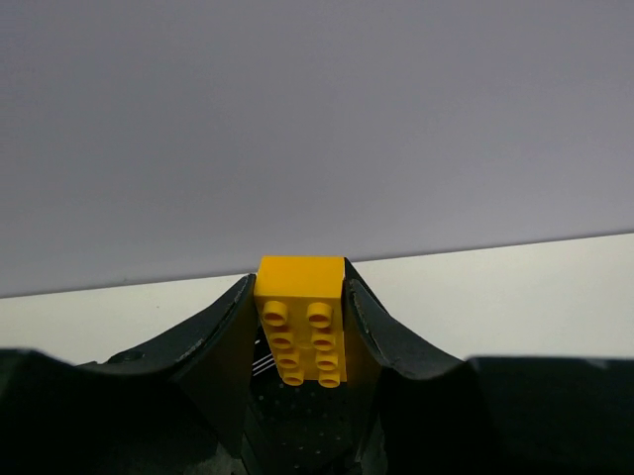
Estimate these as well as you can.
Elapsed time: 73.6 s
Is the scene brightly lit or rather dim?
Rather dim

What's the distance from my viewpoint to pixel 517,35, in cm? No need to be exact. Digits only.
22

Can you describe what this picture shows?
A dark gripper holds a yellow toy building brick with round studs in front of a plain grey and off-white background.

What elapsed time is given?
73.6 s

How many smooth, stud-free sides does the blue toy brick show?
The toy brick is yellow, not blue.

